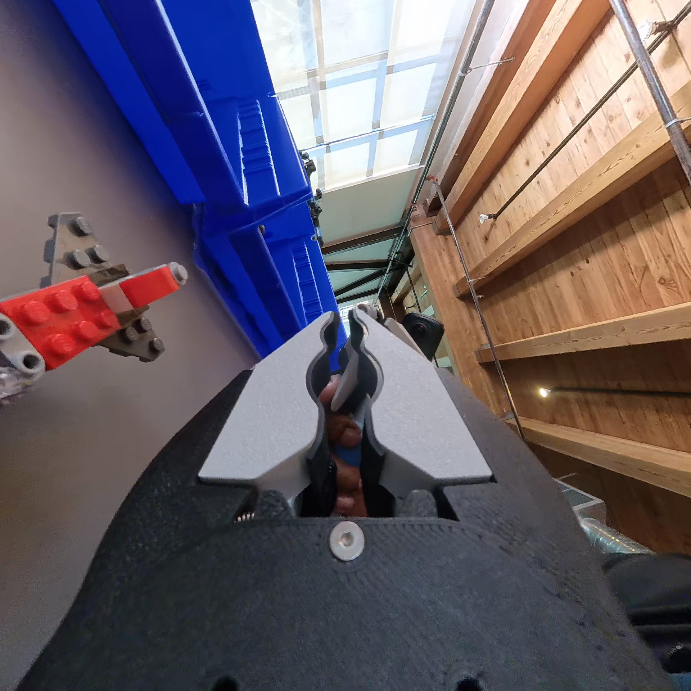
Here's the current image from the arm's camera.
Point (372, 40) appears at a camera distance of 252 cm.
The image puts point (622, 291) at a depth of 258 cm.
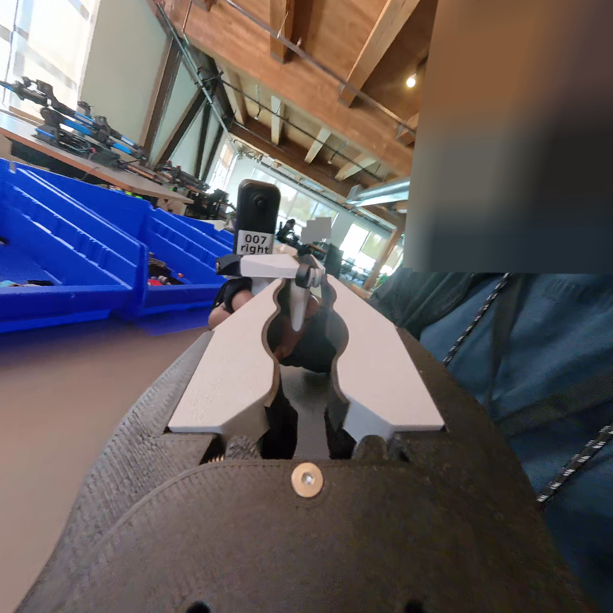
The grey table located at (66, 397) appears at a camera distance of 21 cm.
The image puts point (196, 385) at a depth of 7 cm.
